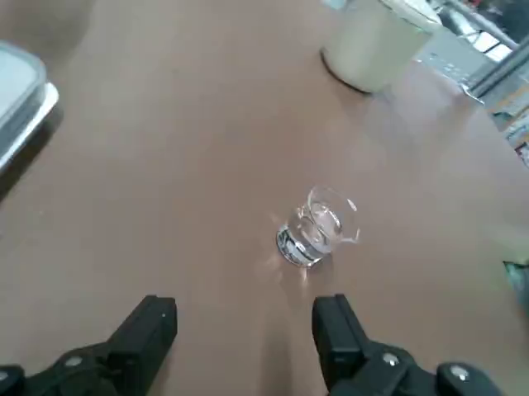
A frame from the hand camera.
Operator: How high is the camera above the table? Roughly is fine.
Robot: 22 cm.
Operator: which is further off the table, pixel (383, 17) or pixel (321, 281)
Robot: Pixel (383, 17).
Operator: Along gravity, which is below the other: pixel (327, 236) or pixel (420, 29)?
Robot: Pixel (327, 236).
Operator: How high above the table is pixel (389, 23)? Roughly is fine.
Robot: 11 cm.
